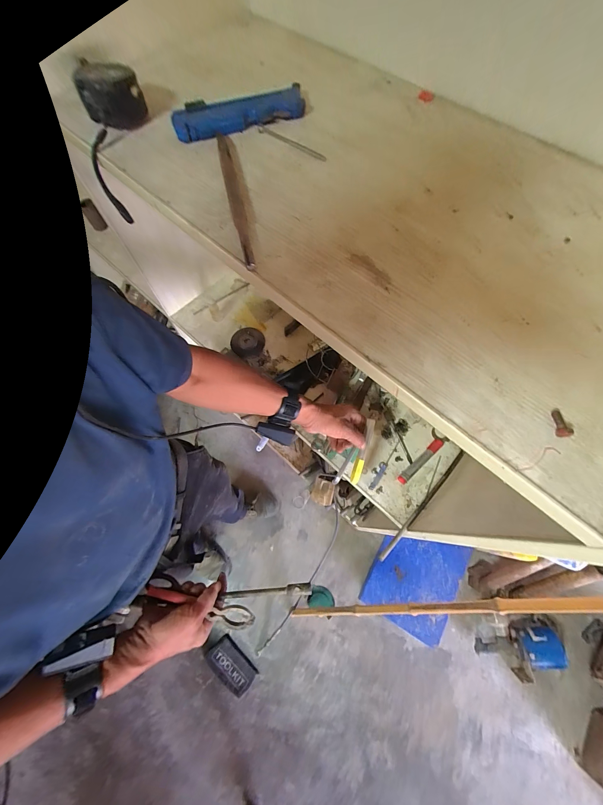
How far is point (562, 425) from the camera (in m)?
0.225
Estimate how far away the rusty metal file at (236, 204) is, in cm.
32.4
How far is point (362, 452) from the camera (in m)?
0.579
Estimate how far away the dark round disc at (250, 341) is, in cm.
78.8
